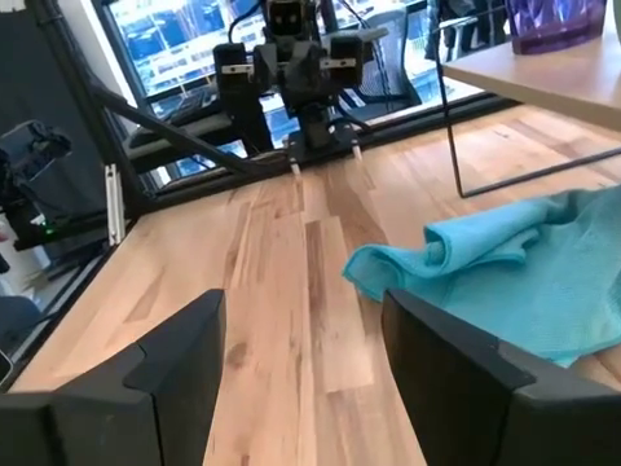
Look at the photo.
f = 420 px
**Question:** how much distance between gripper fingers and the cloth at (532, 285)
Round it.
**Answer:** about 26 cm

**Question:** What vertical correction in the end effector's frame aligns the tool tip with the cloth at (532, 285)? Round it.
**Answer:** down by 8 cm

